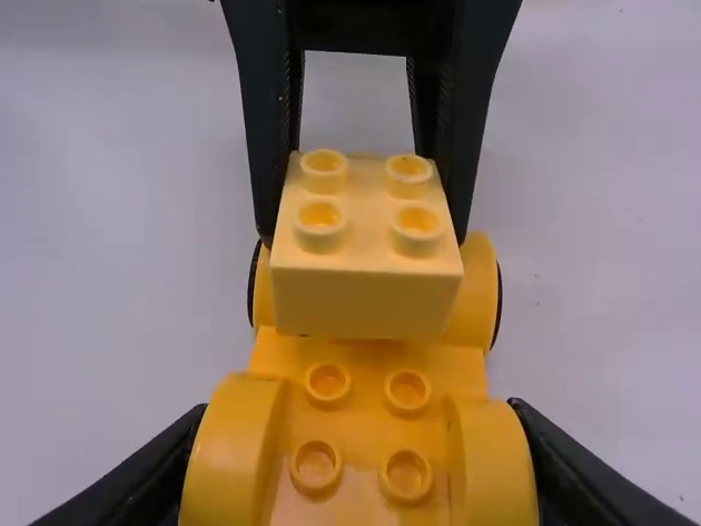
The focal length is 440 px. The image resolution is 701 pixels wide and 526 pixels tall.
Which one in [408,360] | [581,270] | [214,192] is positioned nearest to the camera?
[408,360]

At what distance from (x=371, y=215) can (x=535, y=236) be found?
9.6 centimetres

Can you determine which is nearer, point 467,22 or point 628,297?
point 467,22

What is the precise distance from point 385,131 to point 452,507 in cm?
16.4

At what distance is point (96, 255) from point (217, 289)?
0.044 metres

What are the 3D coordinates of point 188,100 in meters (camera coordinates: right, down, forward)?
(-0.080, -0.080, 0.215)

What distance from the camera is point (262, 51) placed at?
0.083m

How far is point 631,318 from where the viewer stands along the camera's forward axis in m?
0.133

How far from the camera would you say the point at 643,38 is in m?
0.299

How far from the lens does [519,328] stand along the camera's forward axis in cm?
12.9

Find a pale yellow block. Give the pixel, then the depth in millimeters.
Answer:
(367, 296), 80 millimeters

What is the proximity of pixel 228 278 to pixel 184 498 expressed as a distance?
78mm

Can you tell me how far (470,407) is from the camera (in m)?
0.080

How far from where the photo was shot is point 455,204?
9.3 cm

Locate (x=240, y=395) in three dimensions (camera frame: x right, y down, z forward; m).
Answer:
(-0.020, 0.024, 0.079)

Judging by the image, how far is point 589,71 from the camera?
25.7cm

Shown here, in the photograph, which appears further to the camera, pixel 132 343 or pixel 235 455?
pixel 132 343

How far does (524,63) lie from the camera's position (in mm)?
260
